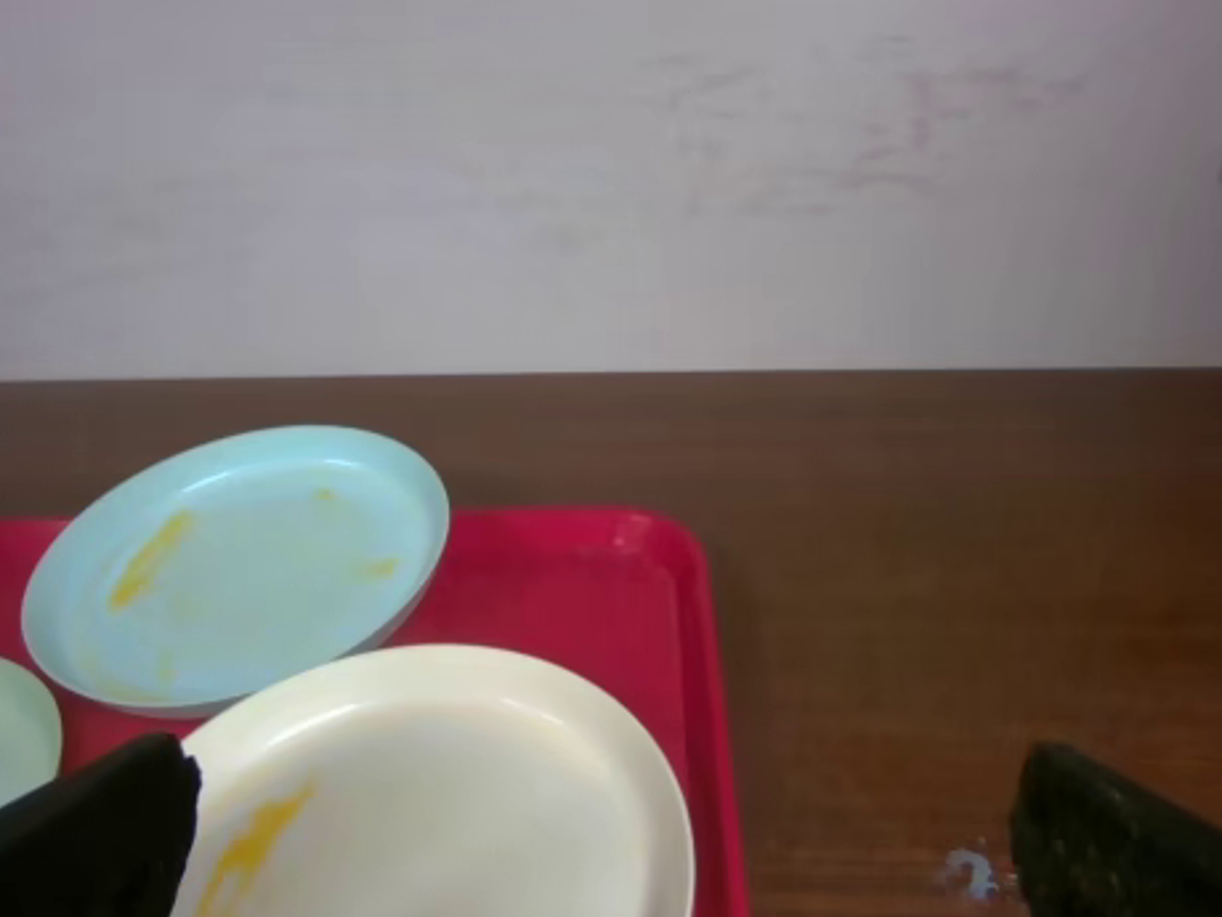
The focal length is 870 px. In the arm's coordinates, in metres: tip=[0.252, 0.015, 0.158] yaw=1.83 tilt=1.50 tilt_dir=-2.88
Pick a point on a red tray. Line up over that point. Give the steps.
Red tray: pixel (572, 586)
Where the gripper would land: below the image
Error right in the image ~ -0.023 m
Error up in the image ~ 0.261 m
Image right, in the arm's axes = (cos(yaw), sin(yaw)) = (cos(1.83), sin(1.83)) = (-0.256, 0.967)
Image up, in the arm's axes = (-sin(yaw), cos(yaw)) = (-0.967, -0.256)
Move = error right * image right + error up * image up = -0.023 * (-0.256, 0.967) + 0.261 * (-0.967, -0.256) = (-0.246, -0.089) m
Target = tip + move = (0.252, 0.015) + (-0.246, -0.089) = (0.006, -0.074) m
Length of the move = sqrt((-0.246)**2 + (-0.089)**2) = 0.262 m
Lined up already (within 0.02 m)? 0.262 >= 0.02, so no
